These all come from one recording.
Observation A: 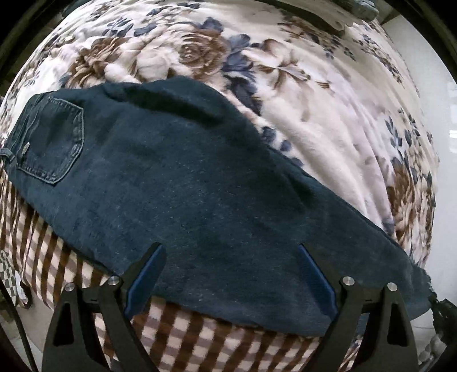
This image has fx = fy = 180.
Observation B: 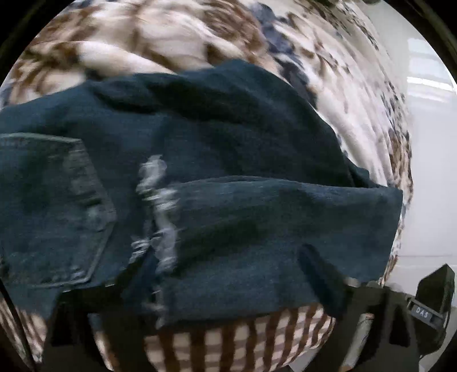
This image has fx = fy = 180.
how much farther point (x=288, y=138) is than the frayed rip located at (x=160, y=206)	29 millimetres
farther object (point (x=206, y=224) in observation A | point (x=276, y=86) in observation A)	point (x=276, y=86) in observation A
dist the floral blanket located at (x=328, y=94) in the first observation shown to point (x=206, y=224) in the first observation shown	240 millimetres
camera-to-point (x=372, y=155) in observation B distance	211 millimetres
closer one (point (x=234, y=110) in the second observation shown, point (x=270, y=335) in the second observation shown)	point (x=234, y=110) in the second observation shown
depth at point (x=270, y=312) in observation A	136 millimetres
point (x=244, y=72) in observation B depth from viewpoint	109 millimetres
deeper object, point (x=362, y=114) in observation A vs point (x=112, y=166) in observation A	point (x=362, y=114) in observation A
